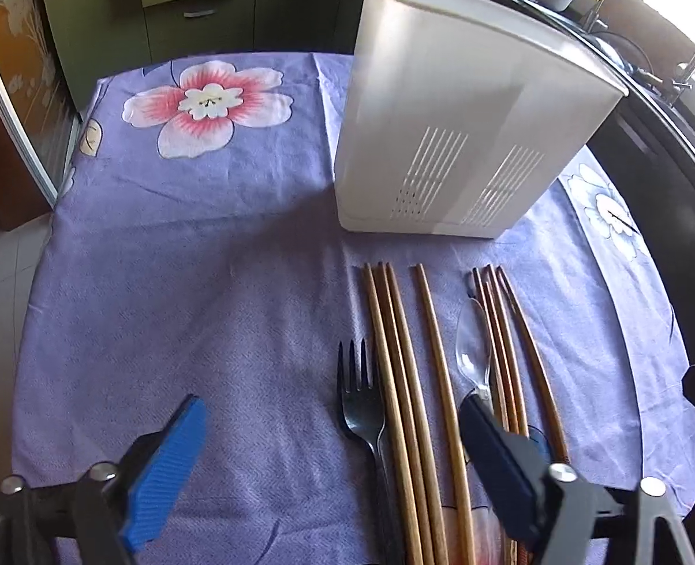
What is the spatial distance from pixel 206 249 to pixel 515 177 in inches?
7.86

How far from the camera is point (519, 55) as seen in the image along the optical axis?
11.8 centimetres

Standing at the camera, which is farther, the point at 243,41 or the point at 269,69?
the point at 243,41

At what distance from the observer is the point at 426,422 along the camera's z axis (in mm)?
185

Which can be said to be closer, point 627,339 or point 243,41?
point 627,339

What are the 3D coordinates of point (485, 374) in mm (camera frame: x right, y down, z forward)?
(87, 56, 206)

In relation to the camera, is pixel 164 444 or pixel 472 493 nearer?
pixel 164 444

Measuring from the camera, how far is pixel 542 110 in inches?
5.74

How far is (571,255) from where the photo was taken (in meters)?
0.281

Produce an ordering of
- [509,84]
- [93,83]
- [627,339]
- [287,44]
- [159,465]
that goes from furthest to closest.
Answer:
[287,44] > [93,83] > [627,339] > [509,84] > [159,465]

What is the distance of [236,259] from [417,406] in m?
0.141

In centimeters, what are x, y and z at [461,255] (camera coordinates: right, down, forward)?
(8.3, -2.1, 25.0)

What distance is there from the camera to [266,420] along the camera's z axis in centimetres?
17.4

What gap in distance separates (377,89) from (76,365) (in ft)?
0.725

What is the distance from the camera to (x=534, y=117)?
0.494 ft

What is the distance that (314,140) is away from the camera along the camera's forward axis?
0.283 m

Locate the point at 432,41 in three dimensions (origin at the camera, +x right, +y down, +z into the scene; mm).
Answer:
(34, -97, 115)

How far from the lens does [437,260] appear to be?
0.800 ft

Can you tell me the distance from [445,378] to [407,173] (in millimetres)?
121

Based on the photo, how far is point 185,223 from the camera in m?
0.222

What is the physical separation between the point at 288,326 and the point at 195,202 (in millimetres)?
115

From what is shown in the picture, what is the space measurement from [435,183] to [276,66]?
10.47 inches

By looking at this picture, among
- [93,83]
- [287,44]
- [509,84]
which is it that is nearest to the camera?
[509,84]
